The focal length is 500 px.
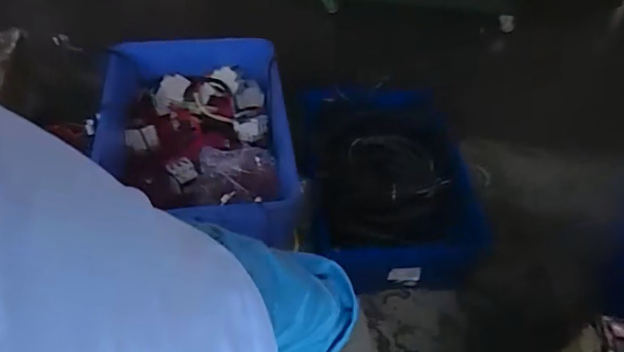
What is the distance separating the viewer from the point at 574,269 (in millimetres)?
1252

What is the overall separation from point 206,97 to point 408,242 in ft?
2.323

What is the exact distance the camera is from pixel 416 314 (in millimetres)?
1280

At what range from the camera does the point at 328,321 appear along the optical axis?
17.18 inches

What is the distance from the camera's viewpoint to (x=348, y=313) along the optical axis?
48.3 cm

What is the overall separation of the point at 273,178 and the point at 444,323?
568 millimetres

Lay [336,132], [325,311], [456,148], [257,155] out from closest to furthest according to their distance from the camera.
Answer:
1. [325,311]
2. [257,155]
3. [456,148]
4. [336,132]

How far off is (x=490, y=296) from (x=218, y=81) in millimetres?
946

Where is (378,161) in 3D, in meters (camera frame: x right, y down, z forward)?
(0.172, -0.037, 1.291)

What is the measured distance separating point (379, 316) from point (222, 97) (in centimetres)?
75.1

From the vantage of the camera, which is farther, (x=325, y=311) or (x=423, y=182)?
(x=423, y=182)

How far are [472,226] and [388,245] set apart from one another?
211mm

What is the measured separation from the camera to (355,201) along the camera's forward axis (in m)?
1.229

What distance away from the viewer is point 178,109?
138.2 centimetres

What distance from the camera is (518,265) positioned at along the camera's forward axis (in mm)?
1313

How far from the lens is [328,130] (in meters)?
1.599

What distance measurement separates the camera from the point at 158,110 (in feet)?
4.579

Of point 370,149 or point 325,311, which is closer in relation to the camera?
point 325,311

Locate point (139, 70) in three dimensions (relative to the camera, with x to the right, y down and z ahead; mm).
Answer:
(-467, -284, 1344)

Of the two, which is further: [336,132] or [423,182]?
[336,132]

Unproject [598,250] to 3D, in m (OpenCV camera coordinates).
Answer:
(0.718, 0.188, 1.250)

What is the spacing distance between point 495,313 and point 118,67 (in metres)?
1.180

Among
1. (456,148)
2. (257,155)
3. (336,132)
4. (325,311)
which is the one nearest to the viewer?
(325,311)
